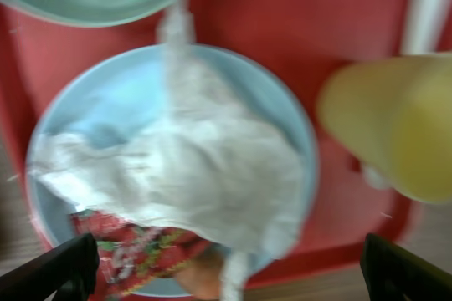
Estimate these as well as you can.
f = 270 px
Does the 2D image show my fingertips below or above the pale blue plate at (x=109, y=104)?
below
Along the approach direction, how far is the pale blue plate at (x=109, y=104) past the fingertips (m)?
0.087 metres
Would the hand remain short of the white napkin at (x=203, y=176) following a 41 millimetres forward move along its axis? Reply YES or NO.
YES
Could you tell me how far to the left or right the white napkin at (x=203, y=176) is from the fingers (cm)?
1.6 centimetres to the left
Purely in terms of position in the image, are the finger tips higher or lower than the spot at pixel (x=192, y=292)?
higher
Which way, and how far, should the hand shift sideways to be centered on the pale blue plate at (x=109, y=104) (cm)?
7.3 centimetres to the left
